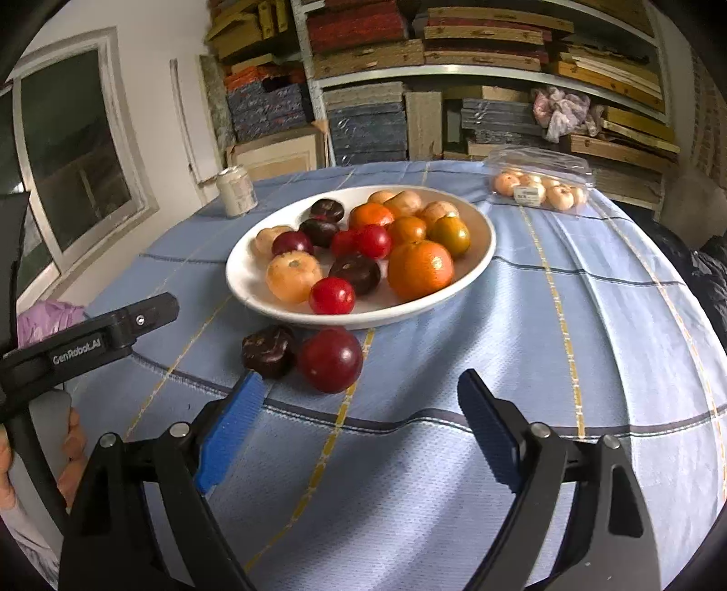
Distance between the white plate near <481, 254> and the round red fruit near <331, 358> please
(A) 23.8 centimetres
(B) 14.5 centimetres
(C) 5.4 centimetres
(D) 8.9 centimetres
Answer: (B) 14.5 centimetres
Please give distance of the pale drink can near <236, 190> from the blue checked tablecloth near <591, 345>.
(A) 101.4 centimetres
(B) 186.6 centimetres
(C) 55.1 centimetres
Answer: (C) 55.1 centimetres
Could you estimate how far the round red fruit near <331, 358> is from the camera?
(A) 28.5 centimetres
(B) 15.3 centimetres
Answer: (B) 15.3 centimetres
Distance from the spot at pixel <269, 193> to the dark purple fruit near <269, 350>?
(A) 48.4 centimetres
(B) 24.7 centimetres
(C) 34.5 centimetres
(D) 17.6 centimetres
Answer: (A) 48.4 centimetres
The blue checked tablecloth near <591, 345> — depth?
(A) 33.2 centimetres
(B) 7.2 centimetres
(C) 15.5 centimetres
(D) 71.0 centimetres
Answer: (C) 15.5 centimetres
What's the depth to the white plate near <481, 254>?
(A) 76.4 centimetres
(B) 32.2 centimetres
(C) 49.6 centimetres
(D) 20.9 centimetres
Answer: (D) 20.9 centimetres
